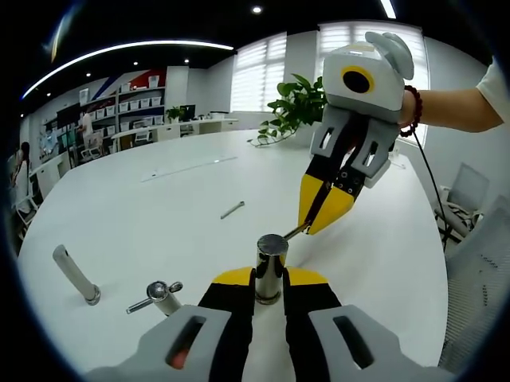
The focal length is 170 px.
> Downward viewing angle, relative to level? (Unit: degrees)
Roughly 27 deg.
